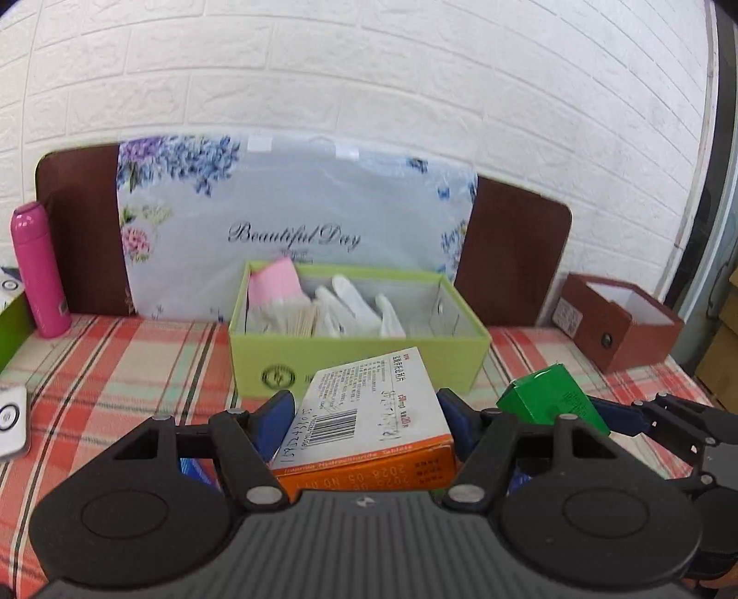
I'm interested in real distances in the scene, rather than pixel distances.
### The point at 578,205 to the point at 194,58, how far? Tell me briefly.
About 25.1 inches, straight-line.

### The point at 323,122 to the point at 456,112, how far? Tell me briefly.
About 7.1 inches, straight-line.

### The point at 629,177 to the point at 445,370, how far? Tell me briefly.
About 22.3 inches, straight-line.

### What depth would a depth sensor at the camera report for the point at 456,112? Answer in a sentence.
I'd say 15.6 inches.

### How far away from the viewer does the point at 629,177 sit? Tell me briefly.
Maybe 19.4 inches.

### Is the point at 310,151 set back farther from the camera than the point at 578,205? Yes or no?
No.

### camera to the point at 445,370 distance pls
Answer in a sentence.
Its depth is about 14.6 inches.

